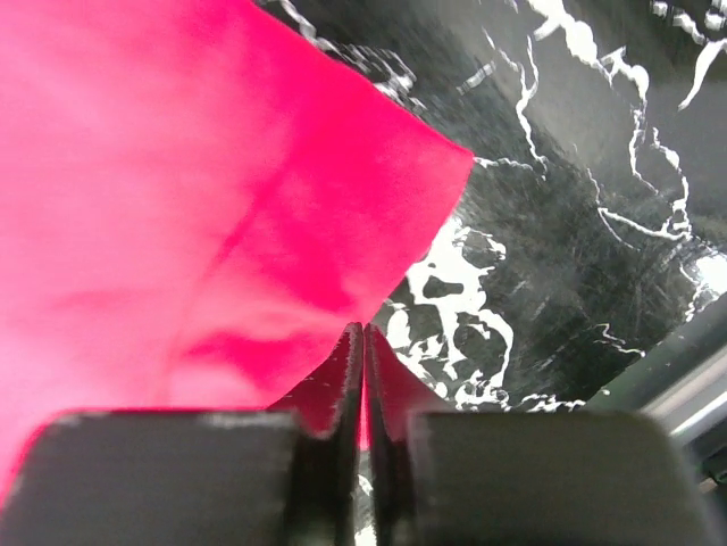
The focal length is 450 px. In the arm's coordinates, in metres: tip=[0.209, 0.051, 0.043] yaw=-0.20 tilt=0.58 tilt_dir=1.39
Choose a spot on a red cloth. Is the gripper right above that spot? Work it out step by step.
Red cloth: pixel (218, 199)
Spot straight below the gripper: (364, 312)
Error right in the picture ≈ -0.050 m
Error up in the picture ≈ 0.044 m
Picture right, in the arm's axes = (cos(yaw), sin(yaw)) = (cos(-0.20), sin(-0.20)) = (0.980, -0.199)
Picture up, in the arm's axes = (-sin(yaw), cos(yaw)) = (0.199, 0.980)
Move = error right × picture right + error up × picture up = -0.050 × (0.980, -0.199) + 0.044 × (0.199, 0.980) = (-0.040, 0.053) m
Goal = tip + move = (0.209, 0.051) + (-0.040, 0.053) = (0.169, 0.104) m
Distance to move = √((-0.040)² + 0.053²) = 0.066 m
Lined up (within 0.02 m)? 0.066 ≥ 0.02, so no
